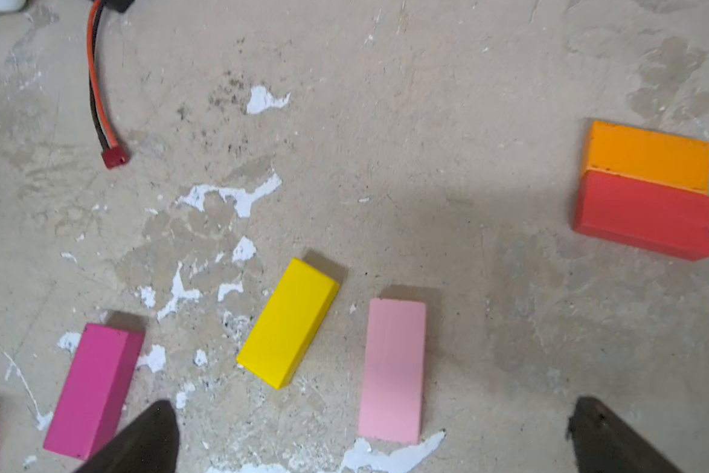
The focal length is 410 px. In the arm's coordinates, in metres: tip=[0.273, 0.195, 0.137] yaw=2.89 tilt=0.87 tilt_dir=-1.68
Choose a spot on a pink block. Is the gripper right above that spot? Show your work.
Pink block: pixel (395, 336)
Where the gripper would land: (407, 397)
Offset right in the image ≈ -0.005 m
Offset up in the image ≈ 0.027 m
Image right, in the arm's axes = (cos(yaw), sin(yaw)) = (cos(2.89), sin(2.89)) = (-0.969, 0.249)
Image up, in the arm's axes = (-sin(yaw), cos(yaw)) = (-0.249, -0.969)
Move = offset right · image right + offset up · image up = -0.005 · (-0.969, 0.249) + 0.027 · (-0.249, -0.969) = (-0.002, -0.027) m
Target = tip + move = (0.273, 0.195) + (-0.002, -0.027) = (0.271, 0.168) m
Length of the move = √((-0.002)² + (-0.027)²) = 0.027 m
Lined up (within 0.02 m)? 0.027 ≥ 0.02, so no
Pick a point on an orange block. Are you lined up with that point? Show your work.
Orange block: pixel (628, 152)
Where the gripper would land: (407, 397)
Offset right in the image ≈ 0.122 m
Offset up in the image ≈ 0.111 m
Image right, in the arm's axes = (cos(yaw), sin(yaw)) = (cos(2.89), sin(2.89)) = (-0.969, 0.249)
Image up, in the arm's axes = (-sin(yaw), cos(yaw)) = (-0.249, -0.969)
Move = offset right · image right + offset up · image up = 0.122 · (-0.969, 0.249) + 0.111 · (-0.249, -0.969) = (-0.146, -0.077) m
Target = tip + move = (0.273, 0.195) + (-0.146, -0.077) = (0.127, 0.118) m
Length of the move = √((-0.146)² + (-0.077)²) = 0.165 m
Lined up (within 0.02 m)? 0.165 ≥ 0.02, so no
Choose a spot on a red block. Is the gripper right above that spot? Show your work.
Red block: pixel (645, 215)
Where the gripper would land: (407, 397)
Offset right in the image ≈ 0.122 m
Offset up in the image ≈ 0.078 m
Image right, in the arm's axes = (cos(yaw), sin(yaw)) = (cos(2.89), sin(2.89)) = (-0.969, 0.249)
Image up, in the arm's axes = (-sin(yaw), cos(yaw)) = (-0.249, -0.969)
Move = offset right · image right + offset up · image up = 0.122 · (-0.969, 0.249) + 0.078 · (-0.249, -0.969) = (-0.138, -0.045) m
Target = tip + move = (0.273, 0.195) + (-0.138, -0.045) = (0.135, 0.150) m
Length of the move = √((-0.138)² + (-0.045)²) = 0.145 m
Lined up (within 0.02 m)? 0.145 ≥ 0.02, so no
